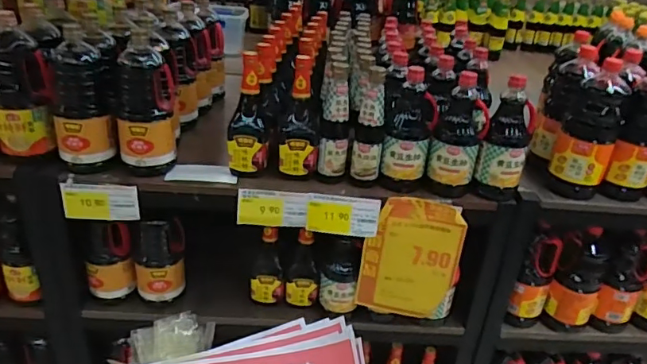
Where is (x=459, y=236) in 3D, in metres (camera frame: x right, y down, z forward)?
(0.294, 0.117, 1.110)

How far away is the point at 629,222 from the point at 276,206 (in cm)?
84.7

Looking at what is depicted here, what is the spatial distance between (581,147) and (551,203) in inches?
5.53

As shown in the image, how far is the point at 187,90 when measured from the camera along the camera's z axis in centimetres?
129.1

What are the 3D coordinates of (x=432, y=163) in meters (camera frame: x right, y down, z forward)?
(0.234, -0.040, 1.104)

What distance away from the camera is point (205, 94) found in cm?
140.3

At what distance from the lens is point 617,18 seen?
1758mm

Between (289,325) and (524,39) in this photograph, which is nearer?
(289,325)

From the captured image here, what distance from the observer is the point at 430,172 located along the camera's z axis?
3.673 feet

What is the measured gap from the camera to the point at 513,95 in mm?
1061

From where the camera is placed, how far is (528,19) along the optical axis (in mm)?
2567

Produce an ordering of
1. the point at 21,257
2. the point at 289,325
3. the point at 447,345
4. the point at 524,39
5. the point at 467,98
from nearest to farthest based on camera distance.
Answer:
the point at 289,325
the point at 467,98
the point at 21,257
the point at 447,345
the point at 524,39

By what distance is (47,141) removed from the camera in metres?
1.07

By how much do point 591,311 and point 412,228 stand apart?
561 millimetres

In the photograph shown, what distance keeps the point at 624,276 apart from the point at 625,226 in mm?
125

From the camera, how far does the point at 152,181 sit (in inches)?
42.12

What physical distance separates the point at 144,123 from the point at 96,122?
9.5cm

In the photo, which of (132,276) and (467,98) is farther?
(132,276)

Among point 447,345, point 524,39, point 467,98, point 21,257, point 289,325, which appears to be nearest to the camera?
point 289,325

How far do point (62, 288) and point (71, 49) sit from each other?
1.803 feet

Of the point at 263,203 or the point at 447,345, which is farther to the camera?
the point at 447,345

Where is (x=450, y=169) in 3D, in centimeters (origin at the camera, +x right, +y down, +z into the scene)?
(26.9, -2.6, 109.5)

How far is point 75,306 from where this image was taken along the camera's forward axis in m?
1.22
